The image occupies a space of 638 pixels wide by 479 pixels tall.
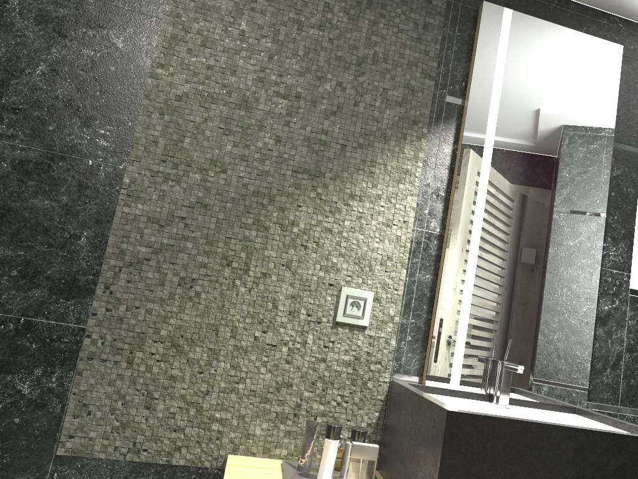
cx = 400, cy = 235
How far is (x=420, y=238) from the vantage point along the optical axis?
83.5 inches

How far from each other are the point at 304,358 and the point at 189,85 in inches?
42.1

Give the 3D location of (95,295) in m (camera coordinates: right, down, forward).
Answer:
(-1.02, 0.20, 1.81)

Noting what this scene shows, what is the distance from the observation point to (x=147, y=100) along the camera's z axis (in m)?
1.93

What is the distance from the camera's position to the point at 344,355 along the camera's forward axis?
1.99 meters

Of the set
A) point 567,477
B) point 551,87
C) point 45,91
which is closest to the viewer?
point 567,477

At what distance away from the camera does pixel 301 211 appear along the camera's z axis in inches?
79.4

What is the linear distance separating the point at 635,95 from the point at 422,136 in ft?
3.43

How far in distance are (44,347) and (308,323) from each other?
84cm

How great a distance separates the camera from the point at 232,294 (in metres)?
1.92

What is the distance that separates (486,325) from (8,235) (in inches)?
65.9

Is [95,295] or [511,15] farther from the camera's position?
[511,15]

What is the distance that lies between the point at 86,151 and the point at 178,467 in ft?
3.63

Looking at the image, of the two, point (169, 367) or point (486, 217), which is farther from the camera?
point (486, 217)

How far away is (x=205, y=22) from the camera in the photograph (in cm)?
201

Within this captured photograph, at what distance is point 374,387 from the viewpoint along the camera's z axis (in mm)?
2002

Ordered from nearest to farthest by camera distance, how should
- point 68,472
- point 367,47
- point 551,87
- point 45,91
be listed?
point 68,472
point 45,91
point 367,47
point 551,87

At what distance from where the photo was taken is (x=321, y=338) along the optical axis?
1973 mm

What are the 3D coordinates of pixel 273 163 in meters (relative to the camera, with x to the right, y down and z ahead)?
(-0.47, -0.27, 2.01)

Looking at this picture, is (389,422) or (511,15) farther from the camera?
(511,15)

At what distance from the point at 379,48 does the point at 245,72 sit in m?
0.53

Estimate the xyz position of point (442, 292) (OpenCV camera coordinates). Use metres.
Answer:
(0.16, 0.22, 2.07)

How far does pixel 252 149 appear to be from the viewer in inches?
78.6
